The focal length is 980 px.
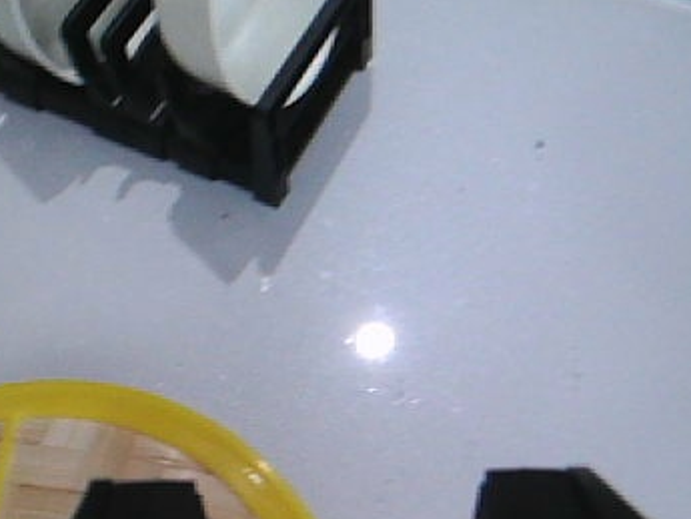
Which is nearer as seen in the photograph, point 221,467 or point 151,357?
point 221,467

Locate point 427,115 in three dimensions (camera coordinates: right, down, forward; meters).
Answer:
(0.047, -0.082, 0.565)

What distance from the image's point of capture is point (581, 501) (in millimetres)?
106

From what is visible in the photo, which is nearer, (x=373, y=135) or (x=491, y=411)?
(x=491, y=411)

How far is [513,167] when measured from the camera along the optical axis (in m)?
0.548

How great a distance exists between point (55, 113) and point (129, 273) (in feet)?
0.388

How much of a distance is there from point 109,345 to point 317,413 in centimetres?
11.3

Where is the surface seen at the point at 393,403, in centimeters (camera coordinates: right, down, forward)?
(2.3, 7.0, 47.9)

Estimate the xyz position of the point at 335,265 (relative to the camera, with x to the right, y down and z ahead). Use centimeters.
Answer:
(-0.5, 0.3, 51.8)

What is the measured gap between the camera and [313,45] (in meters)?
0.486

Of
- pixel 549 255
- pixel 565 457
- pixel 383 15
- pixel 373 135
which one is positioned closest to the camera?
pixel 565 457

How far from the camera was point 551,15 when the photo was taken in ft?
1.973

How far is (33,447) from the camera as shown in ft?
1.032

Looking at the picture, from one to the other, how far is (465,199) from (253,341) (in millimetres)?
140

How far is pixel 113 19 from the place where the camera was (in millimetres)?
533

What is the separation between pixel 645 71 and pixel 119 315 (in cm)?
32.9

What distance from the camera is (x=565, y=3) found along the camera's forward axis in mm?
606

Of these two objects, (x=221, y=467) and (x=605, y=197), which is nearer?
(x=221, y=467)

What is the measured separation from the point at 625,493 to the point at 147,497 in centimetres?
38.9

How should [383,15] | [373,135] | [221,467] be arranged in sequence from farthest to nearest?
[383,15] > [373,135] > [221,467]

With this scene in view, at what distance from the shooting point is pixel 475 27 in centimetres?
59.7

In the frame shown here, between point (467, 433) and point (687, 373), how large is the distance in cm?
11.3

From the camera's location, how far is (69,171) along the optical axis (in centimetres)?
55.4
